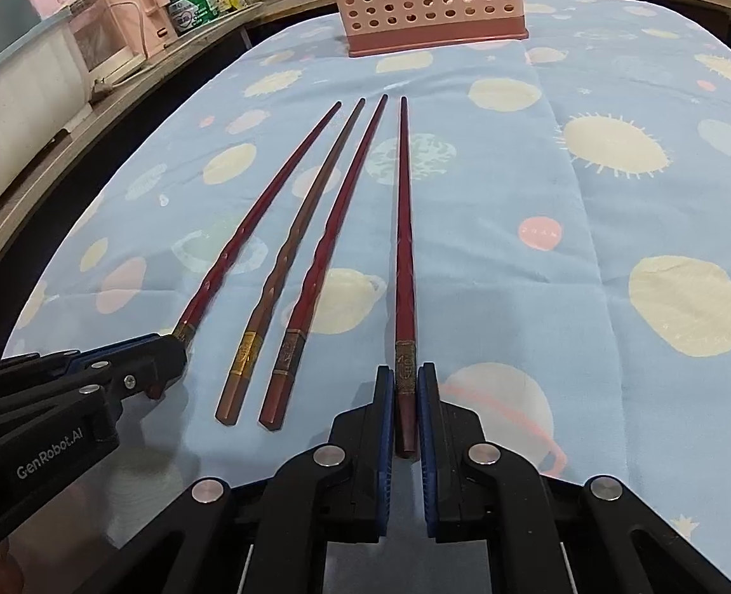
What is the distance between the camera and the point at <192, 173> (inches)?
11 inches
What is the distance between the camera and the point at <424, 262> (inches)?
6 inches
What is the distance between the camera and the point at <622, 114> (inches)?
7 inches
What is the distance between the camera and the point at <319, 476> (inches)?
3 inches
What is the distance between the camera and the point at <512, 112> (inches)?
8 inches
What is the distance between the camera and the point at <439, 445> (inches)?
3 inches
